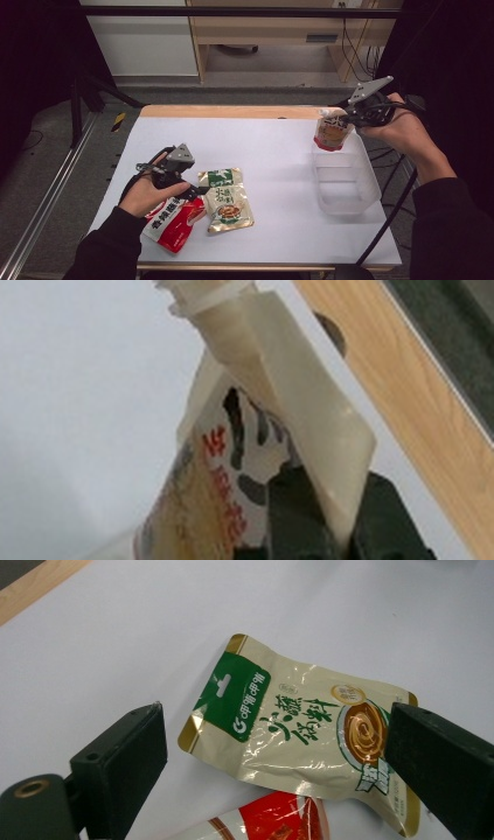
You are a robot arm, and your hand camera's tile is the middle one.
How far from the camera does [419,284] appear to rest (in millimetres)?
1371

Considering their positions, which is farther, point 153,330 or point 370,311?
point 370,311

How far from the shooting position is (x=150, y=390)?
0.348 metres

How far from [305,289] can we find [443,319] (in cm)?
99.8

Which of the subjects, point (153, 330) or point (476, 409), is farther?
point (476, 409)

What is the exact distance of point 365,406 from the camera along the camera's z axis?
1.291ft

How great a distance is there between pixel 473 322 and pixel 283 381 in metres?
1.405

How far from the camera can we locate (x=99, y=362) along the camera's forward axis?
0.345 meters

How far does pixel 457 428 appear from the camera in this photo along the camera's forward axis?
440mm

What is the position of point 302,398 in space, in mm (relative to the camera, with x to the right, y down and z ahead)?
(9, -3, 92)

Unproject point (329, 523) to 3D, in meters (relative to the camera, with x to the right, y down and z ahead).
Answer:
(0.013, 0.016, 0.088)

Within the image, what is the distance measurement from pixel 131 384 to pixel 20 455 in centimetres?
7.4

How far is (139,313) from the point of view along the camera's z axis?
36.8cm

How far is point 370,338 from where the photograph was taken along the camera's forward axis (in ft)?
1.470

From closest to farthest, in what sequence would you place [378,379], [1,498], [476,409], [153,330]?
1. [1,498]
2. [153,330]
3. [378,379]
4. [476,409]

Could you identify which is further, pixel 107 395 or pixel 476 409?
pixel 476 409

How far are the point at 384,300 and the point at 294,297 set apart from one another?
9.3 centimetres

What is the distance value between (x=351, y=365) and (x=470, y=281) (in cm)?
113.8

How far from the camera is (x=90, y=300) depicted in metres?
0.361

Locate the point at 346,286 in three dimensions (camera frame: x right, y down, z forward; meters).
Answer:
(0.077, -0.101, 0.461)

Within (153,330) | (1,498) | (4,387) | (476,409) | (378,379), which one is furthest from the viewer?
(476,409)

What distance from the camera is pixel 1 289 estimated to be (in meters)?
0.345

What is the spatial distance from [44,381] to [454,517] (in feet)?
0.926
